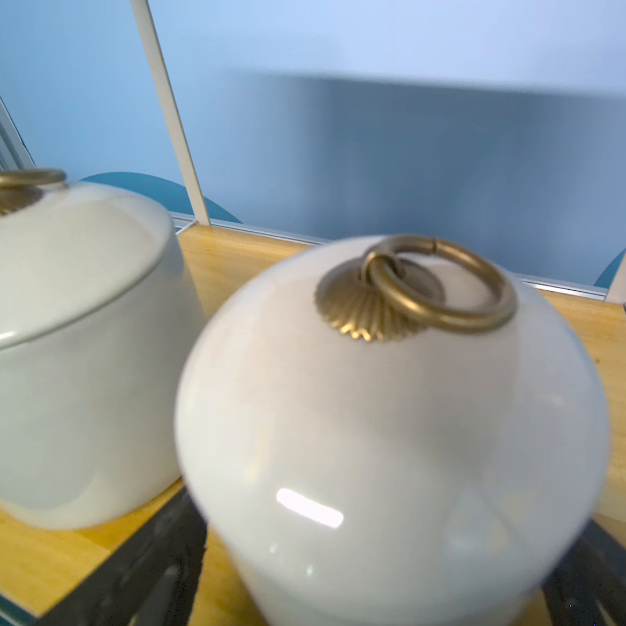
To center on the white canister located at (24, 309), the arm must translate left.
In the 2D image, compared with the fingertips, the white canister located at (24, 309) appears higher.
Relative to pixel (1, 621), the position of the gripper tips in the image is higher.
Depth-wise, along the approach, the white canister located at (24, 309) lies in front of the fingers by 1 centimeter.
